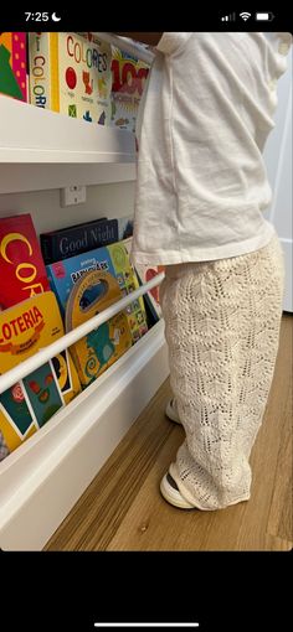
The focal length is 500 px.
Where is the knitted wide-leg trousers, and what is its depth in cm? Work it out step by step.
Location: (222, 367)
Endpoints: (210, 508), (232, 258)
Size in the image = sqrt((232 - 210)^2 + (508 - 258)^2) = 251 px
Actual size ≈ 37.6 cm
Distance from the camera = focal length * actual size / size in the image = 500 * 37.6 / 251 = 74.9 cm
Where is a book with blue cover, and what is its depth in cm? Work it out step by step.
Location: (106, 264)
Endpoints: (55, 262), (143, 302)
Size in the image = sqrt((143 - 55)^2 + (302 - 262)^2) = 97 px
Actual size ≈ 18.6 cm
Distance from the camera = focal length * actual size / size in the image = 500 * 18.6 / 97 = 95.9 cm
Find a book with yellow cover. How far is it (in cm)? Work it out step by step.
Location: (71, 74)
Endpoints: (36, 34), (109, 123)
Size in the image = sqrt((109 - 36)^2 + (123 - 34)^2) = 115 px
Actual size ≈ 16.0 cm
Distance from the camera = focal length * actual size / size in the image = 500 * 16.0 / 115 = 69.6 cm
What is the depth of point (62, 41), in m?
0.663
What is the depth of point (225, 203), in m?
0.662
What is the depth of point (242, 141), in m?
0.662
